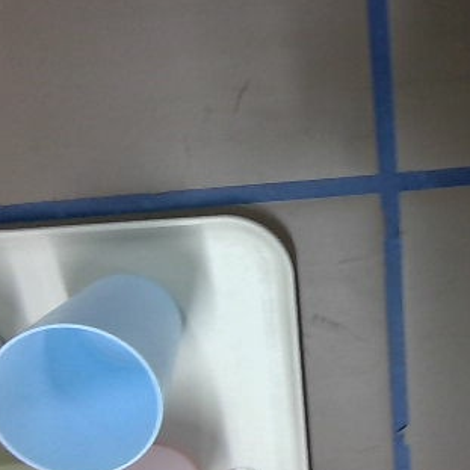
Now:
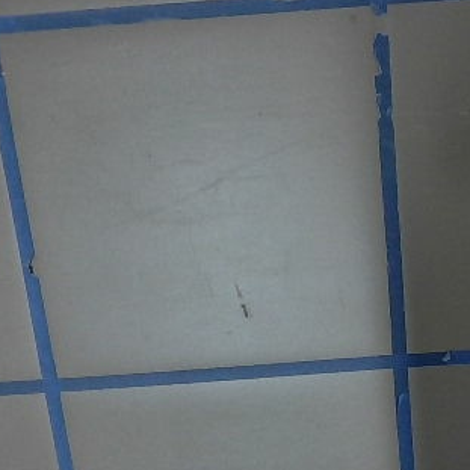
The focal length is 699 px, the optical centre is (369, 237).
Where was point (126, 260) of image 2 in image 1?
out of view
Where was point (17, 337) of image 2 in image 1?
out of view
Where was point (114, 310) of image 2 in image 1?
out of view
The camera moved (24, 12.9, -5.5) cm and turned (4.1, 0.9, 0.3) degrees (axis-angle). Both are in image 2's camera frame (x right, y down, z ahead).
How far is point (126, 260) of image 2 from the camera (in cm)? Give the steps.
Match in image 1: out of view, so can't triangulate
Depth ≈ 46.6 cm
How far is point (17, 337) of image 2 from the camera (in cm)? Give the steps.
Match in image 1: out of view, so can't triangulate
Depth ≈ 47.7 cm
